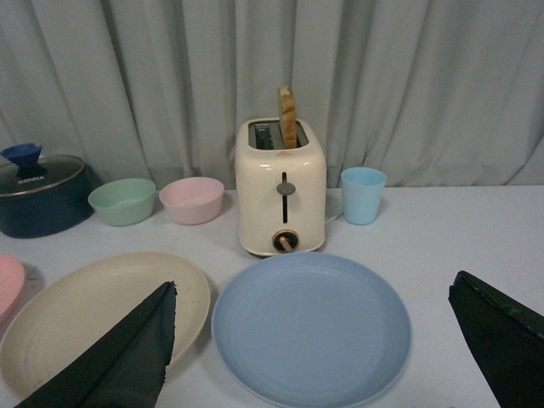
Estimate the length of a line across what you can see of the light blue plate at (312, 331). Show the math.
Actual size ~ 21.8 cm
Edge pixels: (212, 330), (410, 330)
Size in pixels = 410 - 212 = 198 px
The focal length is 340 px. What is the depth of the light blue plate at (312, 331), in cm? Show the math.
Depth = focal length * actual size / size in pixels = 340 * 21.8 / 198 = 37.4 cm
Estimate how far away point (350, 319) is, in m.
0.410
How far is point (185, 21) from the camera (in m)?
0.525
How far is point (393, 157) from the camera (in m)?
0.669
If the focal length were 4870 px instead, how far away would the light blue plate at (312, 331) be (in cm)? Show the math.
Depth = focal length * actual size / size in pixels = 4870 * 21.8 / 198 = 536.2 cm
